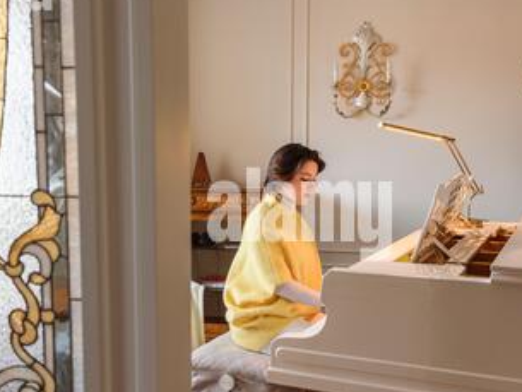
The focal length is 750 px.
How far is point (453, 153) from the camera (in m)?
2.758
